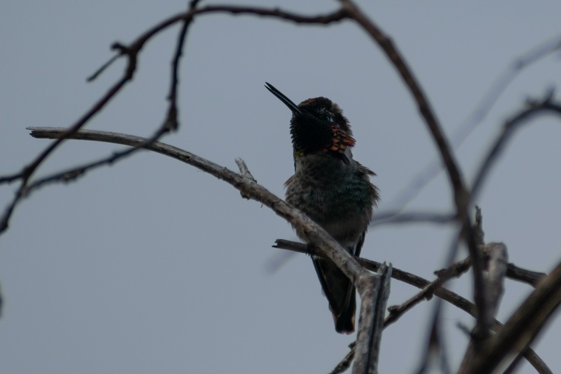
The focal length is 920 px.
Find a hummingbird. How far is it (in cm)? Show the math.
Position in the image: (329, 192)
Edges: (314, 98), (351, 332)
Span in pixels = sqrt((351 - 314)^2 + (332 - 98)^2) = 237 px
True span: about 8.7 cm
Depth = focal length * true span / span in pixels = 920 * 8.7 / 237 = 33.8 cm
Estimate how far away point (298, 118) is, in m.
0.35
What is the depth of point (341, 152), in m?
0.34
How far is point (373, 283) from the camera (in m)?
0.19
